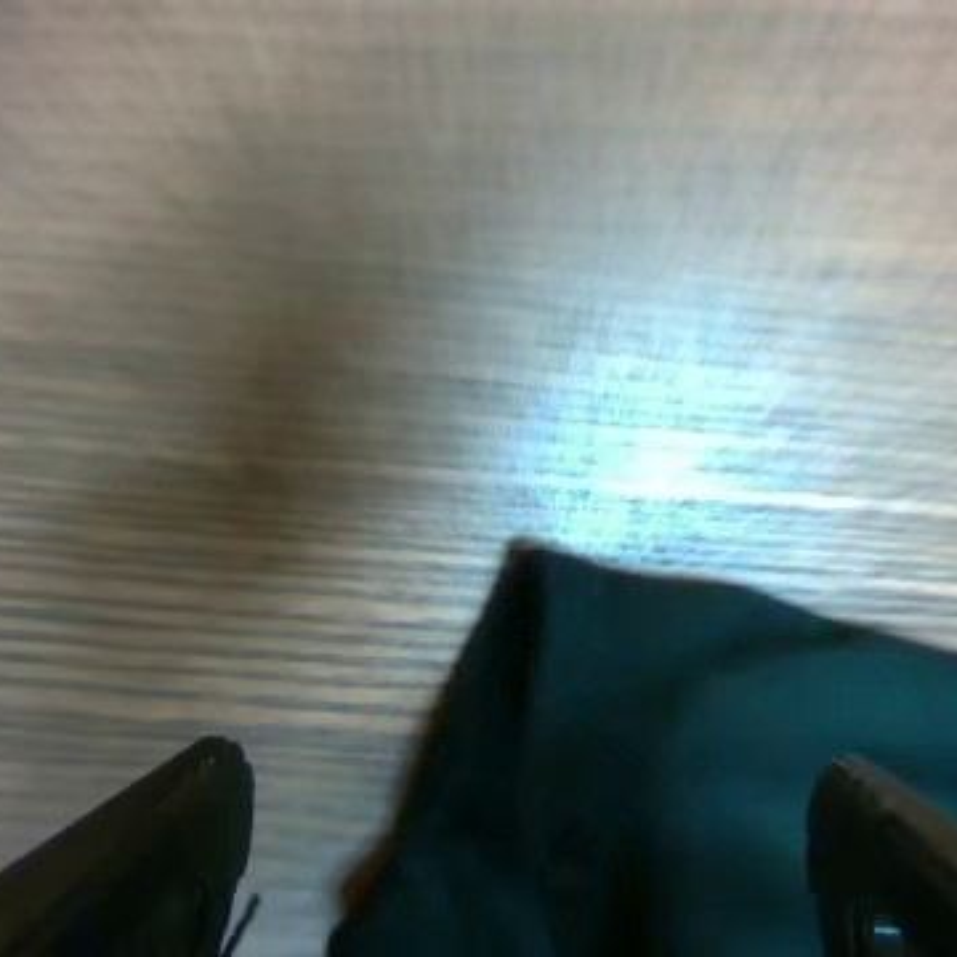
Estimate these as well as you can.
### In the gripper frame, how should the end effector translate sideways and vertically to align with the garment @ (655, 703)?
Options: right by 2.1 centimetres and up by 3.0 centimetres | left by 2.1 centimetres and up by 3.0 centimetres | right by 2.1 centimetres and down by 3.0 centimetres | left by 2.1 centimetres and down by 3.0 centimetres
right by 2.1 centimetres and down by 3.0 centimetres

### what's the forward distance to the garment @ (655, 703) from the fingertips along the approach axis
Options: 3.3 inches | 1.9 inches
1.9 inches

